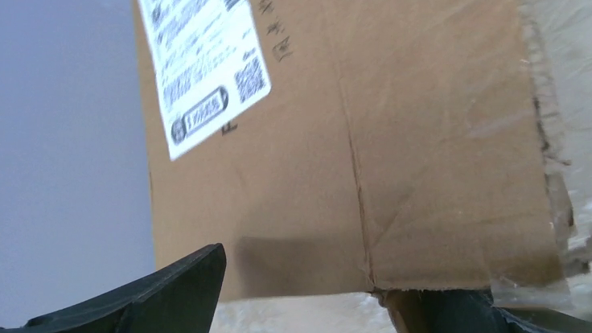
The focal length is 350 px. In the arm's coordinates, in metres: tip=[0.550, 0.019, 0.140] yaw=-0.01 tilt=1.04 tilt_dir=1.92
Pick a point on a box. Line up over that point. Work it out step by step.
Box: pixel (346, 158)
Where the gripper would land: (320, 252)
Gap right in the image: about 0.027 m
Gap up in the image: about 0.033 m
Image right, in the arm's axes = (cos(yaw), sin(yaw)) = (cos(-0.01), sin(-0.01)) = (1.000, -0.010)
Image up, in the arm's axes = (-sin(yaw), cos(yaw)) = (0.010, 1.000)
Move = gap right * image right + gap up * image up = 0.027 * (1.000, -0.010) + 0.033 * (0.010, 1.000) = (0.027, 0.033) m
New position = tip + move = (0.550, 0.019) + (0.027, 0.033) = (0.577, 0.052) m
Length of the move = sqrt(0.027^2 + 0.033^2) = 0.043 m
Already lined up (within 0.02 m)? 0.043 >= 0.02, so no
